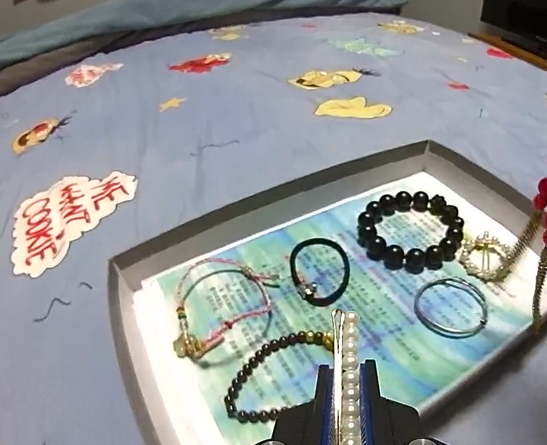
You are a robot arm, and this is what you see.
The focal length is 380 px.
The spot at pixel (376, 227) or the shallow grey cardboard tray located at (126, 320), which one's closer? the shallow grey cardboard tray located at (126, 320)
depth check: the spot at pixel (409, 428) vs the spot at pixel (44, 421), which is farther the spot at pixel (44, 421)
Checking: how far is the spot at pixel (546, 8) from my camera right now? 1.114 meters
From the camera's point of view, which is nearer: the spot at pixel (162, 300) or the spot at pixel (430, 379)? the spot at pixel (430, 379)
